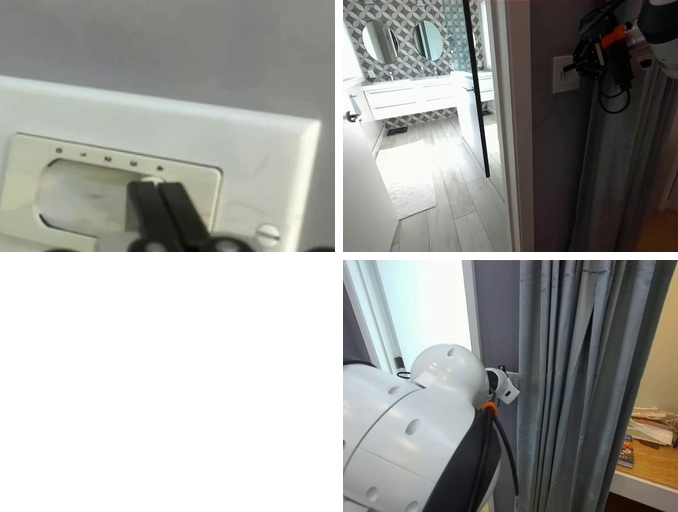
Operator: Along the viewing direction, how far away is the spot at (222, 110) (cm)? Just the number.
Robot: 18.7
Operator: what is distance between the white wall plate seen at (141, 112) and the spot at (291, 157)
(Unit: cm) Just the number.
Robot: 4.5
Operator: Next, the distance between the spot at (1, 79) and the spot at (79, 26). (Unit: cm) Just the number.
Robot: 3.2
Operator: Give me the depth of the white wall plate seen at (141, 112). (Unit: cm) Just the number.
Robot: 18.8
